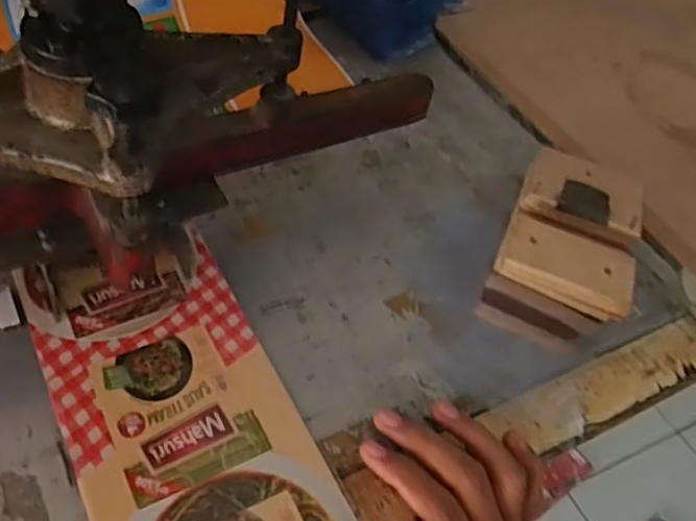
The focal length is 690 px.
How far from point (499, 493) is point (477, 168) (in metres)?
0.262

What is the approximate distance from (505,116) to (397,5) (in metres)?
0.138

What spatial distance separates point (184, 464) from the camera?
1.228 feet

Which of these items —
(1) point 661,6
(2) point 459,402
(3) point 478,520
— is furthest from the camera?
(1) point 661,6

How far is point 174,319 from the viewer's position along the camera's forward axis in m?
0.426

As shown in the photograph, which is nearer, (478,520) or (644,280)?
(478,520)

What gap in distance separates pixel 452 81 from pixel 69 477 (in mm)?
463

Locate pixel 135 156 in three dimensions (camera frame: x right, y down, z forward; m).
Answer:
(-0.099, -0.048, 0.306)

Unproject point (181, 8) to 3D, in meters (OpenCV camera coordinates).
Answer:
(-0.157, -0.237, 0.610)

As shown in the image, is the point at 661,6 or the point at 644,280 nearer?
the point at 644,280

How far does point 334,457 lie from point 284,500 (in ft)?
0.126

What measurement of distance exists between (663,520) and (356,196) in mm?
1230

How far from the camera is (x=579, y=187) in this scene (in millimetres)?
523

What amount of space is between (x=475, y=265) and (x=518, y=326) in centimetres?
5.0

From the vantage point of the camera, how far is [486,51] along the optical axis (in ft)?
2.235

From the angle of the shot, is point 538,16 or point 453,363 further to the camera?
point 538,16

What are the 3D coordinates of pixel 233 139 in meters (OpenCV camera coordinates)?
(-0.074, -0.078, 0.424)

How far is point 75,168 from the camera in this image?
0.313m

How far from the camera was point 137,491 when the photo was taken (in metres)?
0.361

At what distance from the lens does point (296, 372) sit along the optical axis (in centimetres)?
42.6

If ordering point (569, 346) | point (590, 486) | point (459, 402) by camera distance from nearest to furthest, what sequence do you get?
1. point (459, 402)
2. point (569, 346)
3. point (590, 486)

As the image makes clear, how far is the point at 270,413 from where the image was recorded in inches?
15.87

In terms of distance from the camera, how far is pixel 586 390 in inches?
18.57
